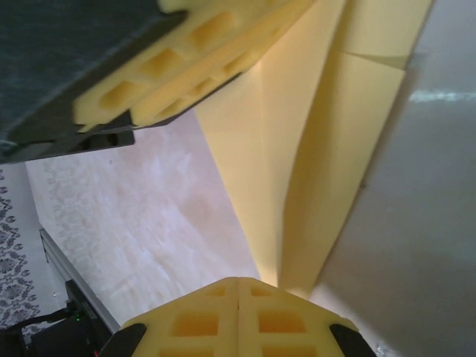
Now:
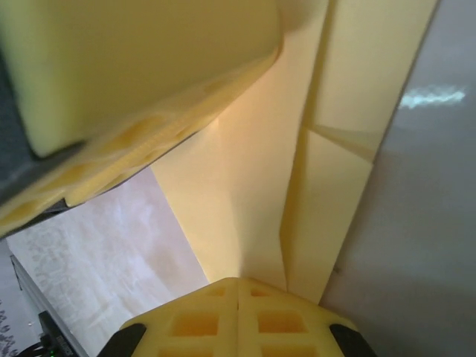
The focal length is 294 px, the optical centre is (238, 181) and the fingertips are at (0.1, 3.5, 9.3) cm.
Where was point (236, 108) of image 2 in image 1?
[278, 51]
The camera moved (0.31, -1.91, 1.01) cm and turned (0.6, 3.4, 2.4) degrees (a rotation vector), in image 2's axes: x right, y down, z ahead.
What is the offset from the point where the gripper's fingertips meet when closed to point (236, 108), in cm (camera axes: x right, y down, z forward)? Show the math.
Match in image 1: (278, 51)
Lens distortion: small
Corrected for the turn = (278, 51) rotated by (-0.6, -3.4, -2.4) degrees = (255, 54)
Disparity in y = 54 - 108 = -54 px
Pixels from centre = 54 - 181 = -127 px
Depth = (focal length * move down - pixels from centre * move ahead) / disparity = (294 * (-1.91) - (-127) * 1.01) / (-54) = (-561.54 - (-128.27)) / (-54) = -433.27 / (-54) = 8.0 cm
Right of the camera = (x - centre x) * depth / focal length = (236 - 238) * 8.0 / 294 = -0.1 cm
Down from the camera = (y - centre y) * depth / focal length = (108 - 181) * 8.0 / 294 = -2.0 cm
From the fingertips = (right, down, depth) - fingertips = (-0.1, -2.0, 8.0) - (0.1, 3.5, 9.3) = (-0.2, -5.5, -1.3) cm
Would closing now pinch that exact spot? no
